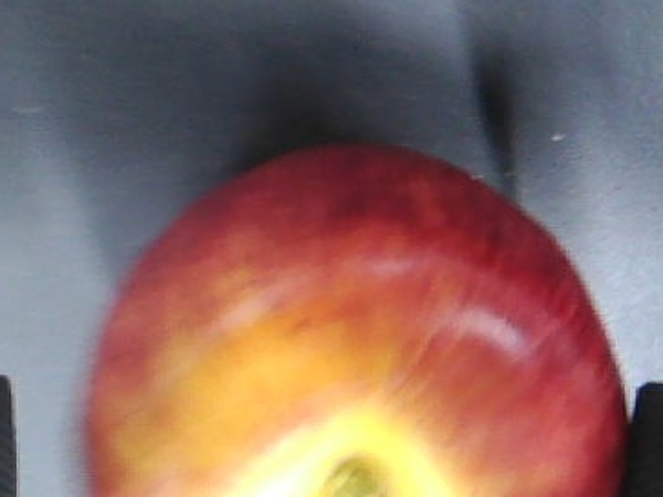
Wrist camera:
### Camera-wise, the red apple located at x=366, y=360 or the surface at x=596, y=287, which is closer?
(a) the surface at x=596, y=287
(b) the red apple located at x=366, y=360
b

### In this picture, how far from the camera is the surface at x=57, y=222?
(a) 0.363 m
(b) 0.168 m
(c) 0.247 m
b

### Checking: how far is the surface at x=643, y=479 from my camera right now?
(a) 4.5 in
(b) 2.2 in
a

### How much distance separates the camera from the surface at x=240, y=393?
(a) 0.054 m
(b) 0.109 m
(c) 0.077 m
b

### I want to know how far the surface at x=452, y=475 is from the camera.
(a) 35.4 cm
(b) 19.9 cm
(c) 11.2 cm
c

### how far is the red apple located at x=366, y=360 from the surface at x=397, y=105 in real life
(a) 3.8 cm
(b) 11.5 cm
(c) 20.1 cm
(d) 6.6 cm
d

